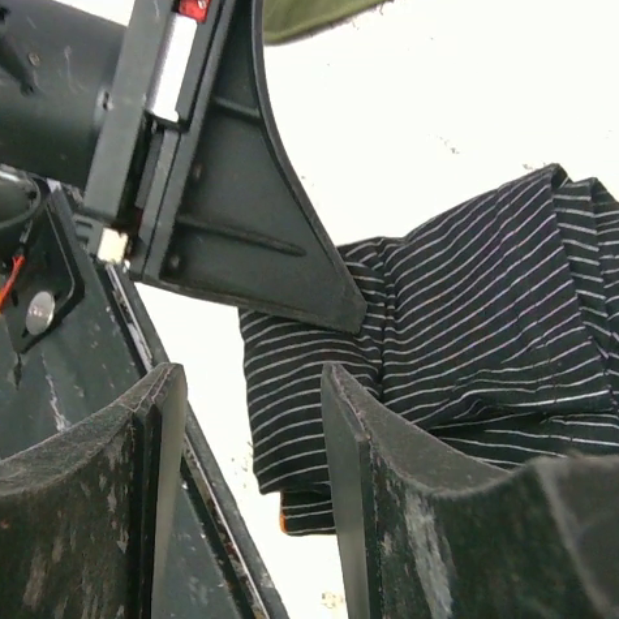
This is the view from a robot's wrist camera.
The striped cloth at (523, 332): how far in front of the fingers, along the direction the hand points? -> about 0.8 inches
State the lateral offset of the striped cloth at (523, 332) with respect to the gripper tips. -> 3.4 inches right
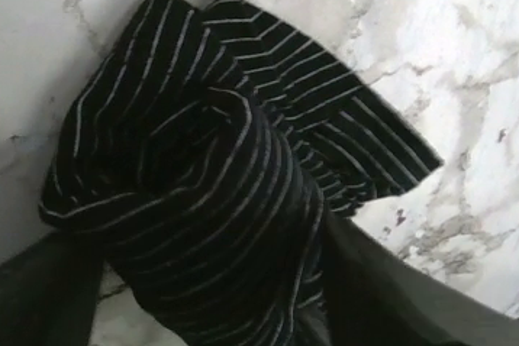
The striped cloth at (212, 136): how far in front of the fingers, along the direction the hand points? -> about 0.3 inches
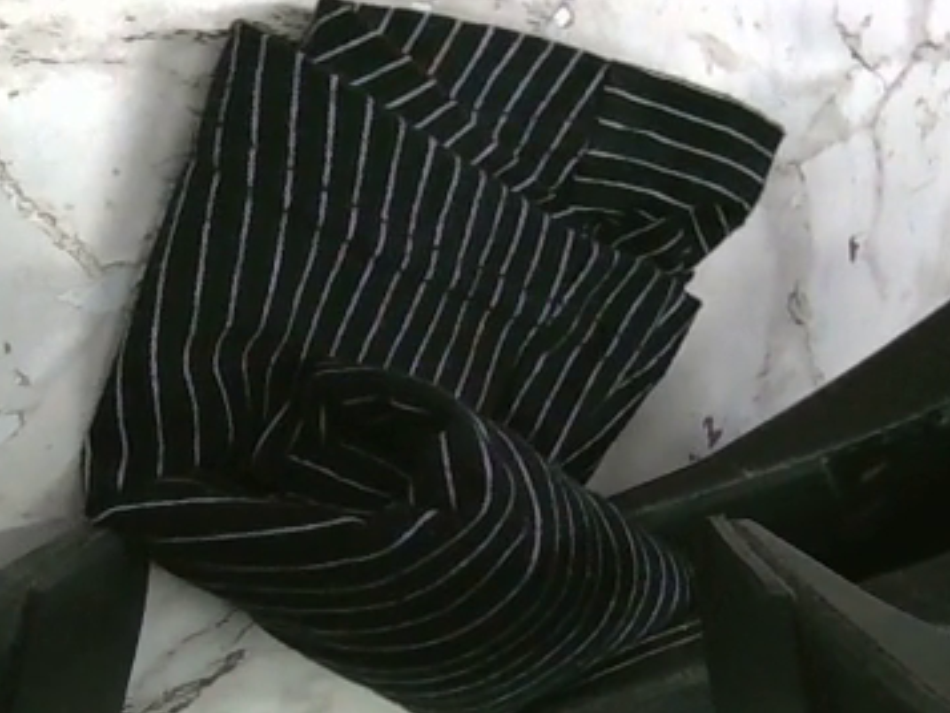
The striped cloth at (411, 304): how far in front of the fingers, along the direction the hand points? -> about 1.8 inches
